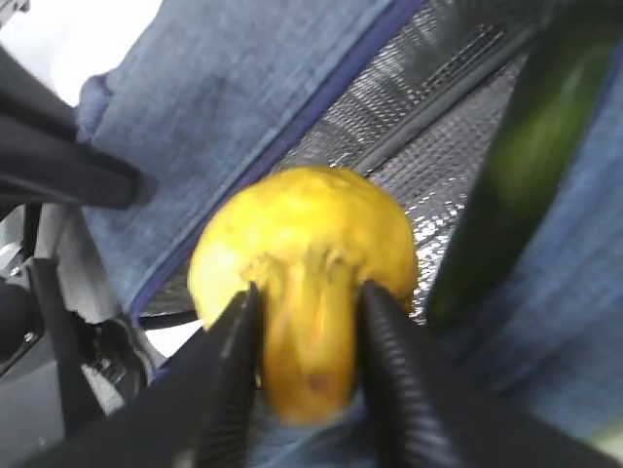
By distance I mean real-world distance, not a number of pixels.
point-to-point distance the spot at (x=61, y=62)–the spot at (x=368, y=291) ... 65 cm.
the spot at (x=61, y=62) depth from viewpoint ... 62 cm.
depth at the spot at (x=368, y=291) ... 11 cm.
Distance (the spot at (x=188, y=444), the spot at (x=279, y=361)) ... 3 cm.
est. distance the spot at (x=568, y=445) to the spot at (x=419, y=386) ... 2 cm.
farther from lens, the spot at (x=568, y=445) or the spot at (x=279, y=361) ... The spot at (x=279, y=361).
